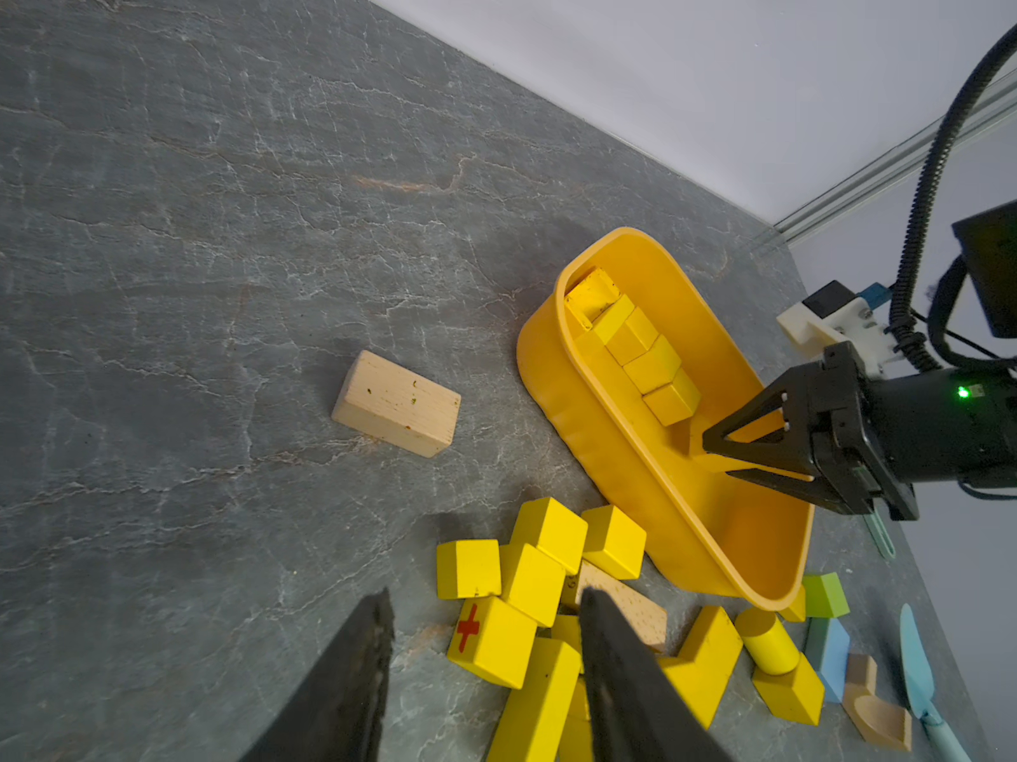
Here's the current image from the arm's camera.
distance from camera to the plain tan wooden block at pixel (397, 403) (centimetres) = 21.9
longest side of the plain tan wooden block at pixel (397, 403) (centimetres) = 6.2
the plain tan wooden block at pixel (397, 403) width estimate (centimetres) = 3.8
